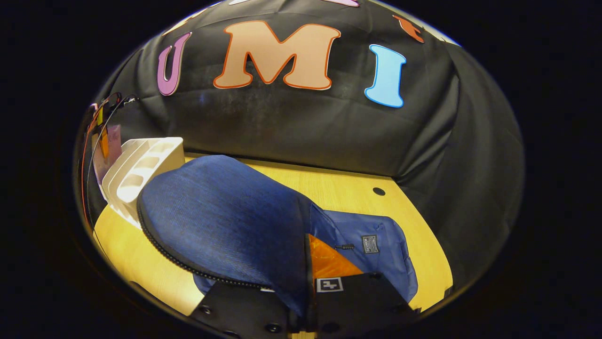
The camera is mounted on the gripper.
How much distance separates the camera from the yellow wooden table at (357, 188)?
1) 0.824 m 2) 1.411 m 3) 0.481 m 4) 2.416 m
3)
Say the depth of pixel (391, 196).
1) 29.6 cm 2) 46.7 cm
2)
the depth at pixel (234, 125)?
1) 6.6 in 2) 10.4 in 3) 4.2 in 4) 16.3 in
4)
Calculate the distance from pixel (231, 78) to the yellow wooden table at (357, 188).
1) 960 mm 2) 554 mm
2)
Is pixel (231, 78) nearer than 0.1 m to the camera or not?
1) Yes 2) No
2)
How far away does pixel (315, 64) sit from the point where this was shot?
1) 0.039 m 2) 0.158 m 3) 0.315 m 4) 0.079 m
3)
